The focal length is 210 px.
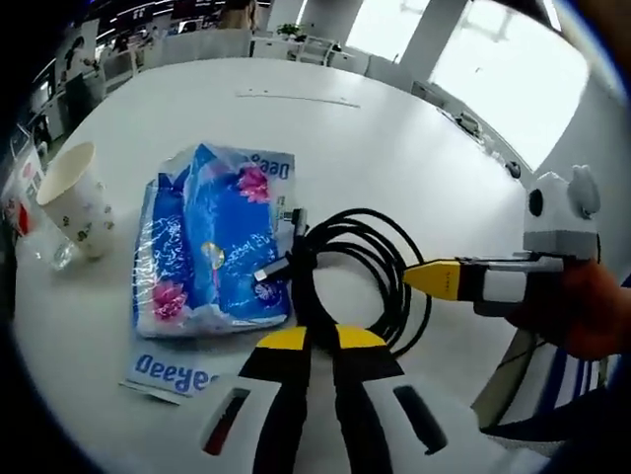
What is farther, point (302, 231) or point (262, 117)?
point (262, 117)

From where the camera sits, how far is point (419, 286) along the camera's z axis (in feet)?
0.458

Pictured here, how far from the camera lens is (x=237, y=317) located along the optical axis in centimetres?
10.3

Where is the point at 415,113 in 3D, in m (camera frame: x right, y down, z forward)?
(0.370, -0.480, 0.657)

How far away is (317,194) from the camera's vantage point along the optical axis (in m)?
0.213

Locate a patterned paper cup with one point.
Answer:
[79, 202]

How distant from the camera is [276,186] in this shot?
18.2 centimetres

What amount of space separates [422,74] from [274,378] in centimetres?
321.9

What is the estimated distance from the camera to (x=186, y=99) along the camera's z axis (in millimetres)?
280

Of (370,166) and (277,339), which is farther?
(370,166)

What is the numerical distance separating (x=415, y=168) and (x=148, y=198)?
37.6 cm

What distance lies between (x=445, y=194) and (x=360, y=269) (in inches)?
9.83

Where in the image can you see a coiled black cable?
(363, 259)

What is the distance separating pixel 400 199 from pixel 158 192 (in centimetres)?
26.6

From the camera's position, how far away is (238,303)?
11.0 centimetres

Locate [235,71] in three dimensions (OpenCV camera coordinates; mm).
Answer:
(-259, -489, 440)

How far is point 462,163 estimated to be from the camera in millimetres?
479

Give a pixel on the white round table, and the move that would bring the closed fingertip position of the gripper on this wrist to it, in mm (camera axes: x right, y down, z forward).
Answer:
(394, 138), offset (154, -250, 255)

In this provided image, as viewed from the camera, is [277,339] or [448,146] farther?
[448,146]

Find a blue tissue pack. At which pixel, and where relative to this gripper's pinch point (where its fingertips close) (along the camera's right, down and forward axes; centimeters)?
[212,252], offset (-6.5, -4.0, -0.8)

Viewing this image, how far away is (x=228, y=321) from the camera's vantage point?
0.301 feet
